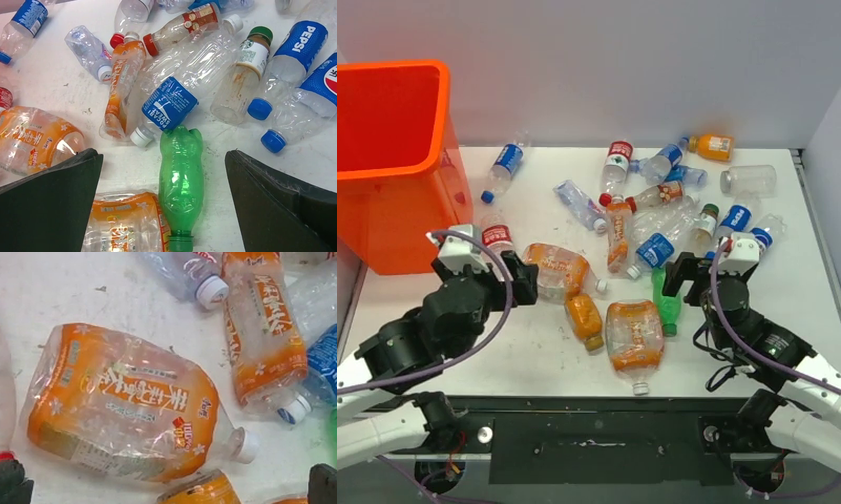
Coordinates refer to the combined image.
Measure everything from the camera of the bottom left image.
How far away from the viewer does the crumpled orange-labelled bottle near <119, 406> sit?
It's roughly 37.5cm from the lens.
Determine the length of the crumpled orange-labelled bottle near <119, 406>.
About 19.7cm.
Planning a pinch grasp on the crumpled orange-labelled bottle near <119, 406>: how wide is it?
Somewhere near 11.7cm.
